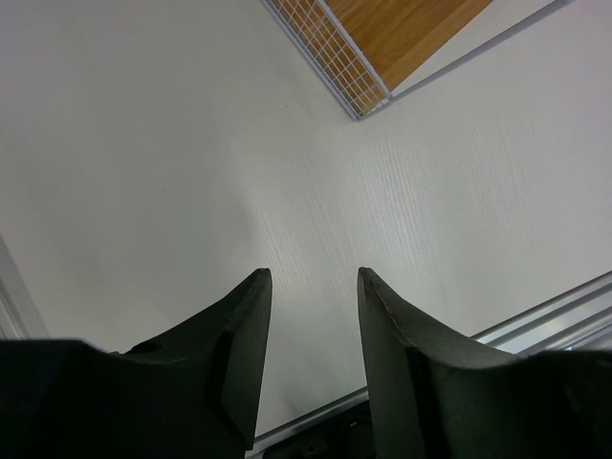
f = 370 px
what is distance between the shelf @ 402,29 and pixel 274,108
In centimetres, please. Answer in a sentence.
In the real scene, the shelf @ 402,29 and pixel 274,108 are separated by 14.7 centimetres, point to point.
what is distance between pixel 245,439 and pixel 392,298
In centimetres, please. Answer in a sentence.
In the real scene, pixel 245,439 and pixel 392,298 are separated by 5.6 centimetres, point to point.
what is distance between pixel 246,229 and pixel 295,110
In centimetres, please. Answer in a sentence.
In the real scene, pixel 246,229 and pixel 295,110 are separated by 12.3 centimetres, point to point.
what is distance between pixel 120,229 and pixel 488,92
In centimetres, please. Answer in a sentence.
In the real scene, pixel 120,229 and pixel 488,92 are separated by 39.7 centimetres, point to point.
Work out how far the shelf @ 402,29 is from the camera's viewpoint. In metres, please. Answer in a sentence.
From the viewpoint of this photo, the shelf @ 402,29 is 0.360 metres away.
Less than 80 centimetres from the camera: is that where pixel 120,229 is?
Yes
